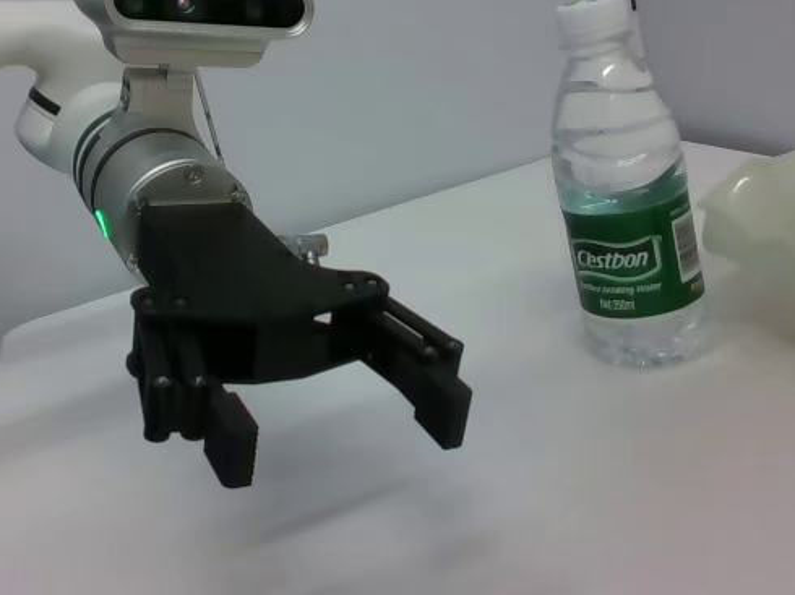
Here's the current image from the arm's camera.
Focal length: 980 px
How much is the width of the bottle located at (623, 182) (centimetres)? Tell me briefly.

roughly 5.7 cm

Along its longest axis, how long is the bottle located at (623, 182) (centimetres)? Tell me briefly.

I make the bottle located at (623, 182) about 17.6 cm.

